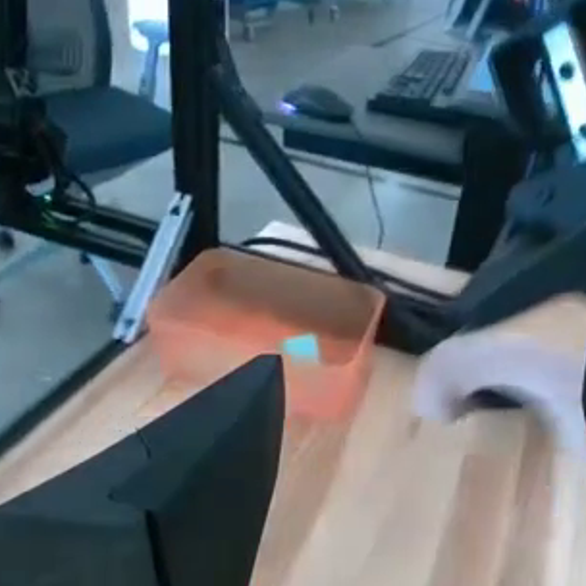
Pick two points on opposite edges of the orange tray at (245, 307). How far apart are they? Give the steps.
Actual size ≈ 19.4 cm
Edges: (151, 304), (370, 358)
Size in the image = sqrt((370 - 151)^2 + (358 - 304)^2) = 226 px
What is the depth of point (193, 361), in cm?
53.8
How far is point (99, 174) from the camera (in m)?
1.771
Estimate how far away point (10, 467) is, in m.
0.453
